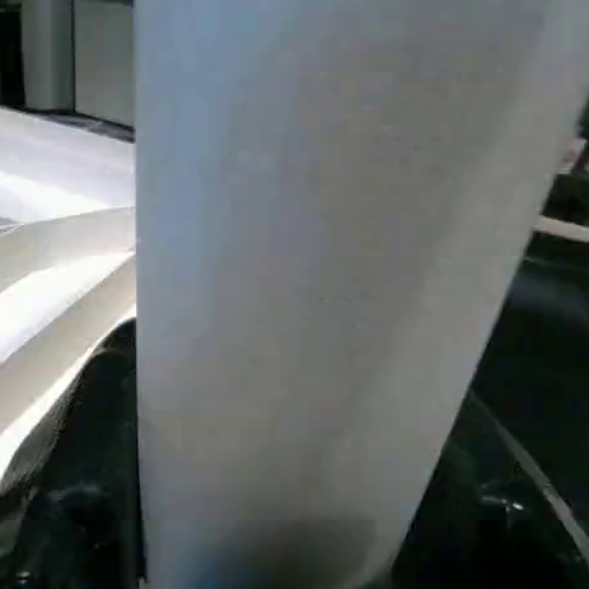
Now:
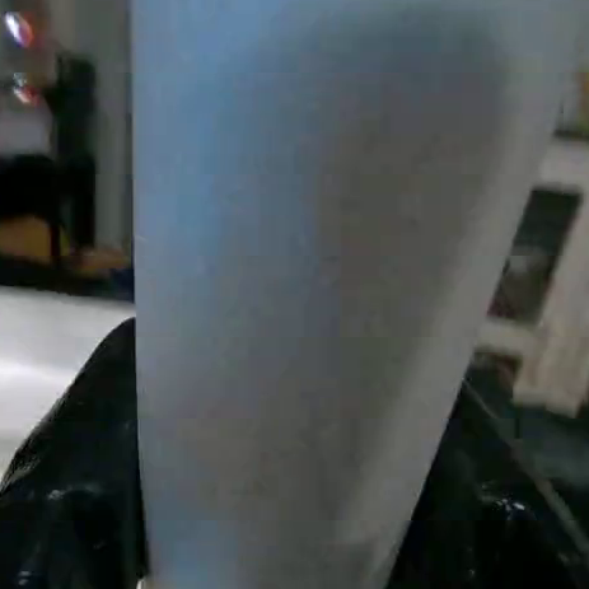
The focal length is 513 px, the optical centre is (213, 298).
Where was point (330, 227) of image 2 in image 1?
out of view
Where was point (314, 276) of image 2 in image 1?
out of view
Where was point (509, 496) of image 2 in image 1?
on the gripper
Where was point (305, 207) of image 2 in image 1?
out of view
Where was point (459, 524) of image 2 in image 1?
on the gripper
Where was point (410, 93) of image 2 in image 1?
out of view
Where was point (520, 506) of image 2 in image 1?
on the gripper
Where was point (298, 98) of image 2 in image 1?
out of view
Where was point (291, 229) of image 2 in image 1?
out of view
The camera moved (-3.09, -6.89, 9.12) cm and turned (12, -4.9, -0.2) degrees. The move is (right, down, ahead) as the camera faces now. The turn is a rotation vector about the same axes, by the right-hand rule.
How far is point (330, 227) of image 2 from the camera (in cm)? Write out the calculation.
In image 1: out of view, so can't triangulate
Depth ≈ 4.9 cm
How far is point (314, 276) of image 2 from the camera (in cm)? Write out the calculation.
In image 1: out of view, so can't triangulate
Depth ≈ 5.1 cm
